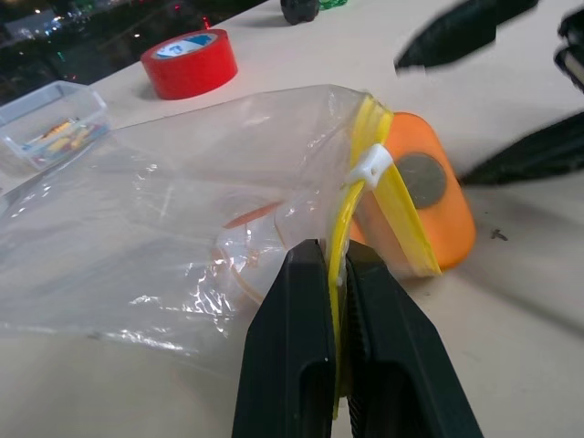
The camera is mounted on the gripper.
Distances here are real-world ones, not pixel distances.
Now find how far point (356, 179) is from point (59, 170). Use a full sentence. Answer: The segment joining point (59, 170) and point (356, 179) has a length of 345 mm.
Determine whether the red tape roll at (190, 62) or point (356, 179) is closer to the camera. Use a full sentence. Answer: The red tape roll at (190, 62) and point (356, 179) differ in depth, and the closer of them is point (356, 179).
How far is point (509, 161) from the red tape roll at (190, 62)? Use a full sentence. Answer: In the real scene, point (509, 161) and the red tape roll at (190, 62) are separated by 357 mm, point to point.
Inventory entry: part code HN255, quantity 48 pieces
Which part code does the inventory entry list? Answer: HN255
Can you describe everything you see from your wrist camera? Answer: Dark gripper fingers are at the edge of a clear plastic bag with a yellow zip strip and a white slider, and an orange object with a grey round patch is at the bag's opening. Behind the bag are a roll of tape and a clear plastic container with small colorful items in it. More dark, pointed fingers reach in from the right, and lights show against a dark background at the top left.
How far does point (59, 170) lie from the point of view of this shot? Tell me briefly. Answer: From the lens, point (59, 170) is about 335 mm away.
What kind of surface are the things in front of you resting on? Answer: They are resting on a plain, pale tabletop.
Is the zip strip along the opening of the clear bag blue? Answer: No, it's yellow.
